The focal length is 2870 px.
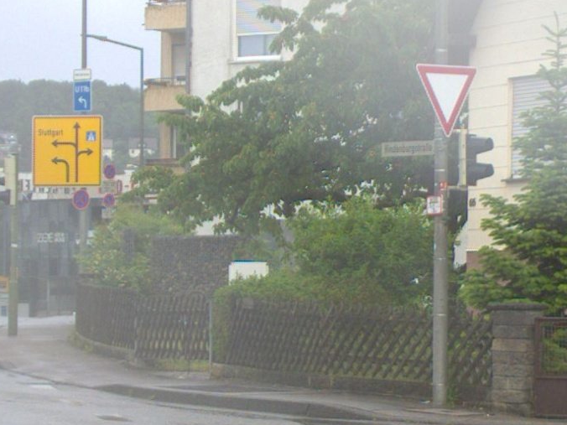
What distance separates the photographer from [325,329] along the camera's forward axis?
1270 inches

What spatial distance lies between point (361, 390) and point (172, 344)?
699 centimetres

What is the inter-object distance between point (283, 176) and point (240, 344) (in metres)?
6.67

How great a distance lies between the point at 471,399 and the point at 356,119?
35.8 ft

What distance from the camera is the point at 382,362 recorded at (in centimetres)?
3129

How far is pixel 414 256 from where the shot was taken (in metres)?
34.2

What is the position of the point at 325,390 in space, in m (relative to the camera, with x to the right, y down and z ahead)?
(0.45, 1.92, 31.33)

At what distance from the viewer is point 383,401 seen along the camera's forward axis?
2924 centimetres

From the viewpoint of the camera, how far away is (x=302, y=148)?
39.8m

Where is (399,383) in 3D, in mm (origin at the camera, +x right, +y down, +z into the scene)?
(1246, 1819, 30771)

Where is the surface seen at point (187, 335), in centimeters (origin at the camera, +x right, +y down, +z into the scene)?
(-121, 154, 3619)

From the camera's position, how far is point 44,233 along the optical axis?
49.2m

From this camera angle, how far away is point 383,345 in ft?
103

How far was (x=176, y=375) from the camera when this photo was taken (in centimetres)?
3487

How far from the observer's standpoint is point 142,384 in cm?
3281

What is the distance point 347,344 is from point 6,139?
29.7 meters
